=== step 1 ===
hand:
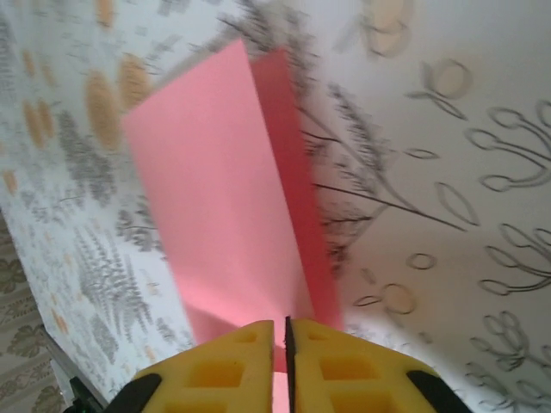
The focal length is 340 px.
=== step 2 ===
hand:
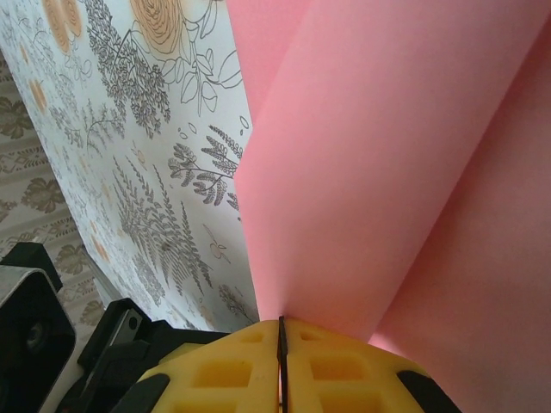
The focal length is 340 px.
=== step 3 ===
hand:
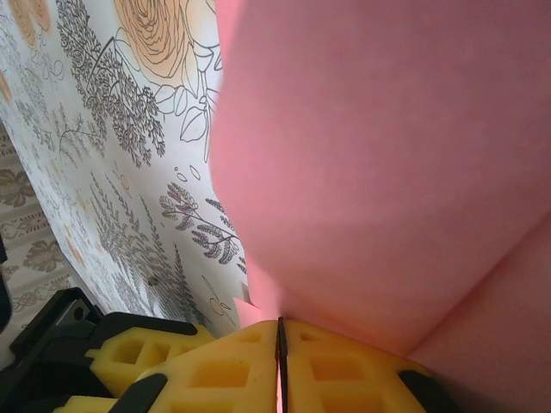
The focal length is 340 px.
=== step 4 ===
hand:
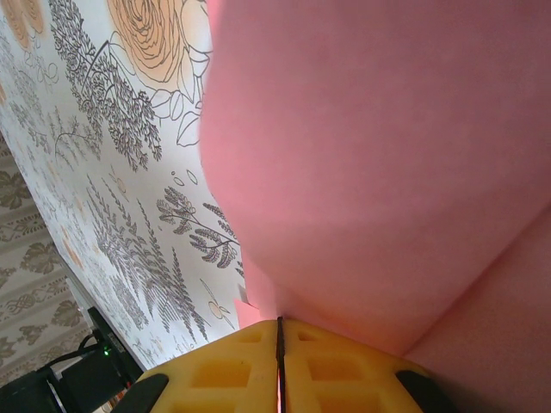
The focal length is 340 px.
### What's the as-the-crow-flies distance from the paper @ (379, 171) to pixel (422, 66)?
0.016 m

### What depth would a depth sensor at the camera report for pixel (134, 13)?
0.088 m

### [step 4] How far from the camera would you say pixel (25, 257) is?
0.608 m

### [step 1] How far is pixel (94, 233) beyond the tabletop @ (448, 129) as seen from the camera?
0.178 m

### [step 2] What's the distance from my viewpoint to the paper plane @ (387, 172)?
0.065 m

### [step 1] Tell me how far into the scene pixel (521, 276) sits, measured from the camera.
0.068 m

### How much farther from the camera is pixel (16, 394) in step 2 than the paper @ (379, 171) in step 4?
0.045 m

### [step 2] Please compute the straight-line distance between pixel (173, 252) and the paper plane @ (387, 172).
0.169 m

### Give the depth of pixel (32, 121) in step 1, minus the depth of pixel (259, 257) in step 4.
0.188 m

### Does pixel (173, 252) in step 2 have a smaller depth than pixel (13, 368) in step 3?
no

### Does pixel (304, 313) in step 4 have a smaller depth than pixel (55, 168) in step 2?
yes

